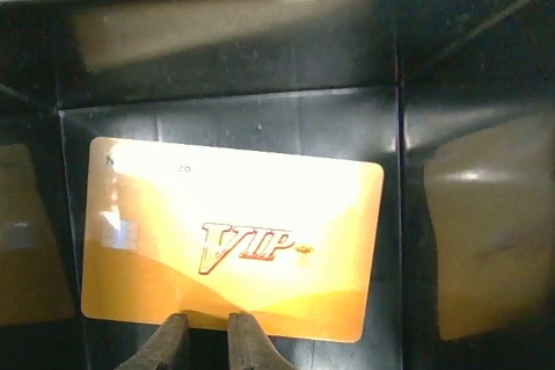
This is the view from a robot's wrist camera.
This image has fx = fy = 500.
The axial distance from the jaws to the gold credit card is 1.9 cm.
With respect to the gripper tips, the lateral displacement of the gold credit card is 0.6 cm to the right.
